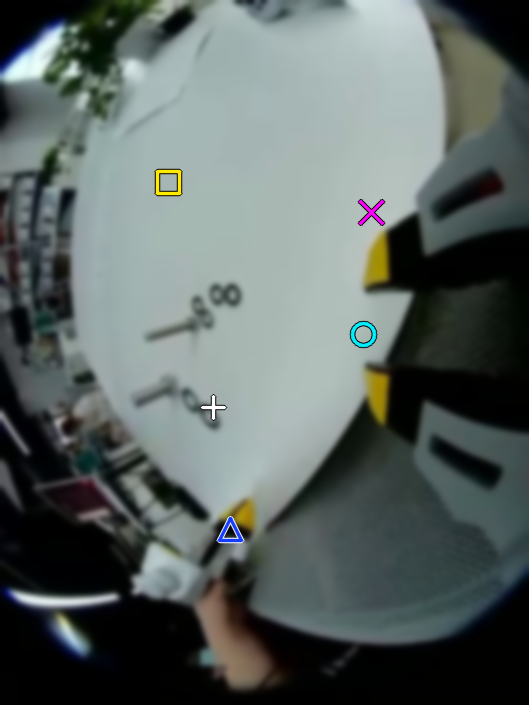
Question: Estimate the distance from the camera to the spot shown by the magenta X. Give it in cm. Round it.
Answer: 12

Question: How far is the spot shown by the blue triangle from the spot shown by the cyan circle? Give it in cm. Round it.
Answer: 30

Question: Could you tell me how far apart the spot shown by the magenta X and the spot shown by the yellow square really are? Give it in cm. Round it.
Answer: 24

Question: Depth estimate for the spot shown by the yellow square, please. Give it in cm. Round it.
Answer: 22

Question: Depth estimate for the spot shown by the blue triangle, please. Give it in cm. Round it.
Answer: 23

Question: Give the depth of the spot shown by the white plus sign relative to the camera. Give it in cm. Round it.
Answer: 27

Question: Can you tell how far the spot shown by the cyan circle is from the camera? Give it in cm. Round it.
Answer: 14

